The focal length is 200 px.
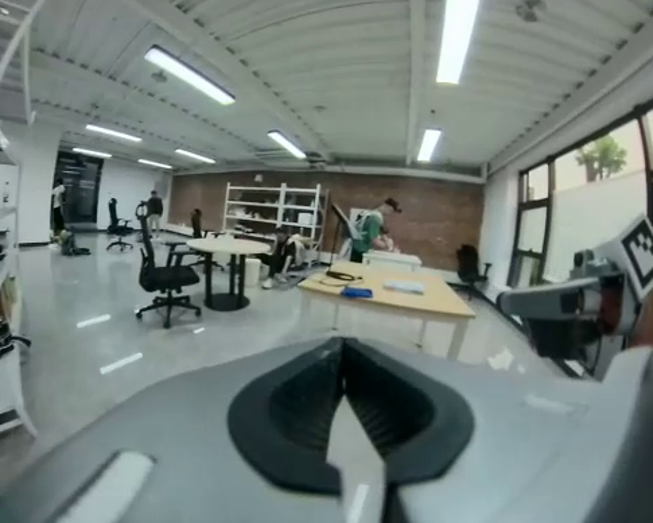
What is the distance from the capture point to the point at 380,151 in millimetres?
4007

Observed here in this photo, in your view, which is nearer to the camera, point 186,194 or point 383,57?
point 383,57

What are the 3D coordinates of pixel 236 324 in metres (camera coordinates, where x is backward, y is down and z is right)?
(-2.026, 0.665, -0.941)

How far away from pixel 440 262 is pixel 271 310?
12.823ft

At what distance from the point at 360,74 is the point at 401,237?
359.5 cm

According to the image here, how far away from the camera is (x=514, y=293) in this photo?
15.5 cm

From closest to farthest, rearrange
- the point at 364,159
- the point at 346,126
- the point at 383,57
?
the point at 383,57, the point at 346,126, the point at 364,159

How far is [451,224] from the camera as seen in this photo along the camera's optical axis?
4185mm

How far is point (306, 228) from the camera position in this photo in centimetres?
505.0

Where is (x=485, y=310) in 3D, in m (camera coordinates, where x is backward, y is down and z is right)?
(-2.870, 0.896, 2.658)

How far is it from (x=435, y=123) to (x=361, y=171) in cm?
223.0

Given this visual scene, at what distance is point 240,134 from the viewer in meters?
3.773

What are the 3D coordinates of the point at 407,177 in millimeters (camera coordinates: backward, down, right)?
(-4379, -2001, 1934)

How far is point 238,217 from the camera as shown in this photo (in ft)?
17.663

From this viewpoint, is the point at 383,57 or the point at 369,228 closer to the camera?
the point at 383,57

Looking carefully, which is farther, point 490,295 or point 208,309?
point 490,295

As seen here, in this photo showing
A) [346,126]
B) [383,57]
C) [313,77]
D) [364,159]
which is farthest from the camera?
[364,159]

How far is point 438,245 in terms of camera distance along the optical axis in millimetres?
4353

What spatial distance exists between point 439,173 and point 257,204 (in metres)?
4.546

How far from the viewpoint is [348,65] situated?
158.6 cm

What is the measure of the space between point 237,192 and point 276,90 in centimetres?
388.6

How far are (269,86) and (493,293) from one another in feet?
16.283

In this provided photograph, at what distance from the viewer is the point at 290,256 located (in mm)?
3442
